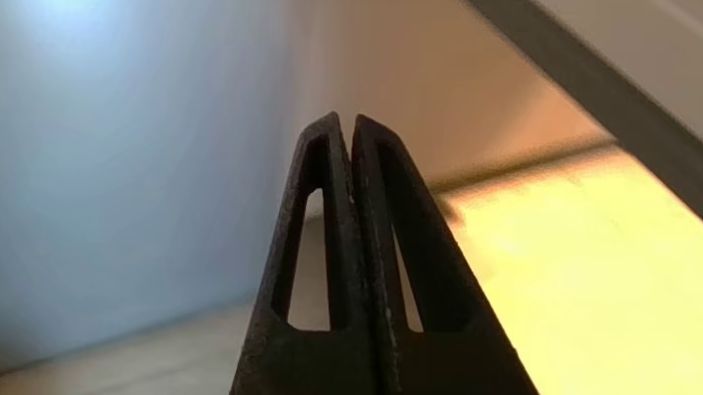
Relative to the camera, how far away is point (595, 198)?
4.617ft

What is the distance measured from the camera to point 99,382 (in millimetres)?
992

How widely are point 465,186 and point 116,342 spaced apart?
0.754 metres

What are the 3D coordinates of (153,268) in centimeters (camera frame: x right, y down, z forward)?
(-29.7, 10.5, 94.7)

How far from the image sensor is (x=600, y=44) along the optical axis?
0.946ft

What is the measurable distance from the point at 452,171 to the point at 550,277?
0.266 meters

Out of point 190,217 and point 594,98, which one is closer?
point 594,98

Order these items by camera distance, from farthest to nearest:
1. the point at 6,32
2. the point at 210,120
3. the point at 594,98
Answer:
the point at 210,120, the point at 6,32, the point at 594,98

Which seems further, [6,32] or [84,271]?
[84,271]

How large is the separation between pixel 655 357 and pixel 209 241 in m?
0.789

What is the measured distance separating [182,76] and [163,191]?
186mm

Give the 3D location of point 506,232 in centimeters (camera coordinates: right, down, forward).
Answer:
(29.9, 6.6, 131.4)

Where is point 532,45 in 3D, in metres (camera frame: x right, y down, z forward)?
(0.088, -0.075, 0.322)

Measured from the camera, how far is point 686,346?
3.927 ft

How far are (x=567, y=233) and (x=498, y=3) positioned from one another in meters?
1.071

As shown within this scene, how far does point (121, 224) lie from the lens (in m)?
0.846

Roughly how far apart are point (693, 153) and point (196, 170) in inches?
26.24

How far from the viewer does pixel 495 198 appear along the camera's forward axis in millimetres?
1367

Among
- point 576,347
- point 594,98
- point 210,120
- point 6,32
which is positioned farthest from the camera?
point 576,347

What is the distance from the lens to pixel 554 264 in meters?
1.278

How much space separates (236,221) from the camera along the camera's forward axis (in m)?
0.963

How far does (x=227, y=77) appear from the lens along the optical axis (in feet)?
2.473

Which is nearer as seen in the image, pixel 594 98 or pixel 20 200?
pixel 594 98
